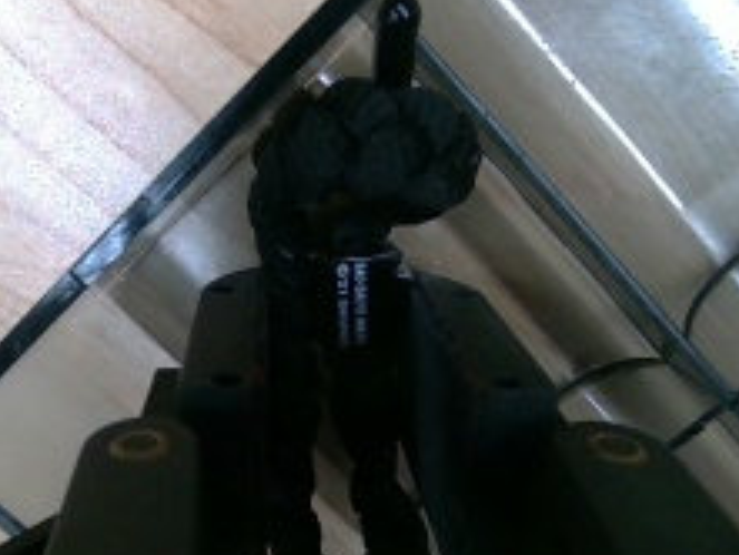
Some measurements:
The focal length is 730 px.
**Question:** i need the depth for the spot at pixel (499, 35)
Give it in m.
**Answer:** around 0.100 meters

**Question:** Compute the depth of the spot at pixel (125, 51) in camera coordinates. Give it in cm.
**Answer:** around 9.9 centimeters

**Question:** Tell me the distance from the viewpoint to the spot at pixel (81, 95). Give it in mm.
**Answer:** around 100 millimeters

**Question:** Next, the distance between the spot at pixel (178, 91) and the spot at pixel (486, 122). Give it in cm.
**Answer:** around 4.3 centimeters

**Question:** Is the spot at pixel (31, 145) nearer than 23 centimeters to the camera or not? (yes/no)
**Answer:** yes

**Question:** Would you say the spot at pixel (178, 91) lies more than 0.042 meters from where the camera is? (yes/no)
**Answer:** yes

